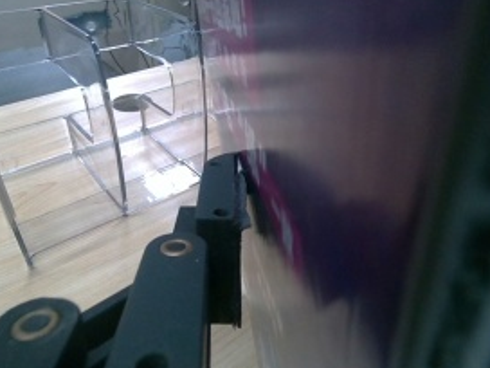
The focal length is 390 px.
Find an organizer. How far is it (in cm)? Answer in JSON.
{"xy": [76, 74], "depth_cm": 30.3}
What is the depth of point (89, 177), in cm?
36.7
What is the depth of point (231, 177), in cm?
10.6
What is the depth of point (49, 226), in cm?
31.3
